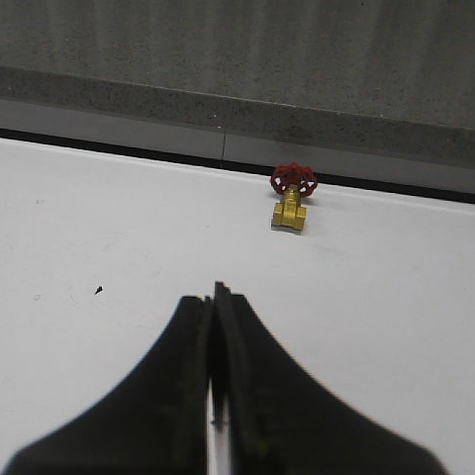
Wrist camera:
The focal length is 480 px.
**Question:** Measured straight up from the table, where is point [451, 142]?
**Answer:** Its height is 7.5 cm.

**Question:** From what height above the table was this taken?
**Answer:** It's 32.1 cm up.

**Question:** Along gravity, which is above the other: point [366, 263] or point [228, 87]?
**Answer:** Point [228, 87] is higher.

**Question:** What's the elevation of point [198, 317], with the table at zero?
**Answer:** It's 23.6 cm up.

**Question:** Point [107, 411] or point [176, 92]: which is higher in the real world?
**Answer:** Point [107, 411] is higher.

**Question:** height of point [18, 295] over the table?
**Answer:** Its height is 0.0 cm.

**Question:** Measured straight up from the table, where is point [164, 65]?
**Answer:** It's 9.8 cm up.

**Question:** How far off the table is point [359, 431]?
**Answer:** It's 26.1 cm up.

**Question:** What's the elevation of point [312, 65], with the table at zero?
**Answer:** Its height is 9.7 cm.

